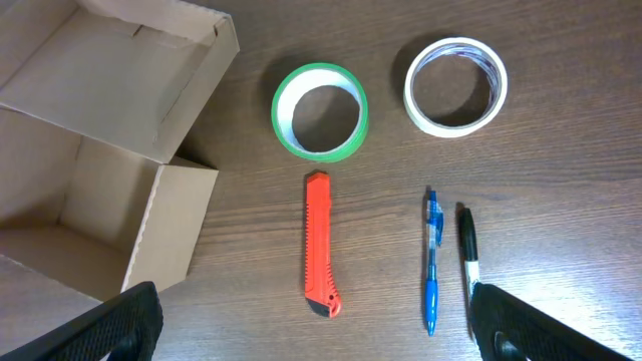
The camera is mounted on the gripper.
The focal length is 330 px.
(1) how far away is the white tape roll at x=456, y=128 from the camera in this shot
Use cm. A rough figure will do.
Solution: Depth: 30cm.
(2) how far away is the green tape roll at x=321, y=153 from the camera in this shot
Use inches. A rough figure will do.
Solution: Approximately 12in.
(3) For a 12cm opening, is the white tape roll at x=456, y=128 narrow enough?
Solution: yes
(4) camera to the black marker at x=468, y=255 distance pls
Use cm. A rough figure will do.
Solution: It's about 31cm away.
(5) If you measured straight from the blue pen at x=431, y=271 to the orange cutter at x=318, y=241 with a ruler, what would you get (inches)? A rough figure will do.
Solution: Roughly 5in.
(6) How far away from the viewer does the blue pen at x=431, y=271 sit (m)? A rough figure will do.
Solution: Estimated at 0.32m.
